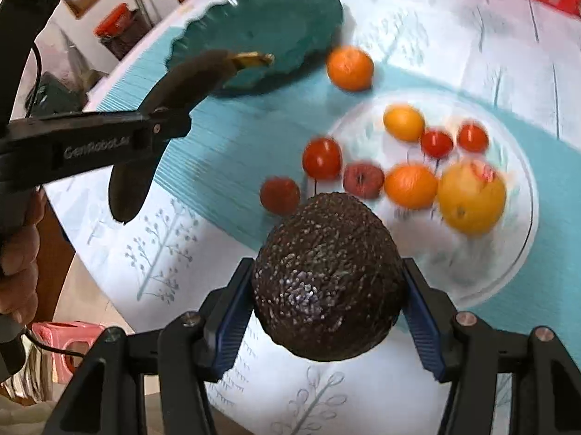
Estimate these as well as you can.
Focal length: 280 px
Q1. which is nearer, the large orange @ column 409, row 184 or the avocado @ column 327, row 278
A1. the avocado

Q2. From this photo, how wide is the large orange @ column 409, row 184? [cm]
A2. 3.8 centimetres

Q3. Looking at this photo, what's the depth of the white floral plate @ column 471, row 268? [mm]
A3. 189 millimetres

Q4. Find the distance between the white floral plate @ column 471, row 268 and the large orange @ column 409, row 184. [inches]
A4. 3.2 inches

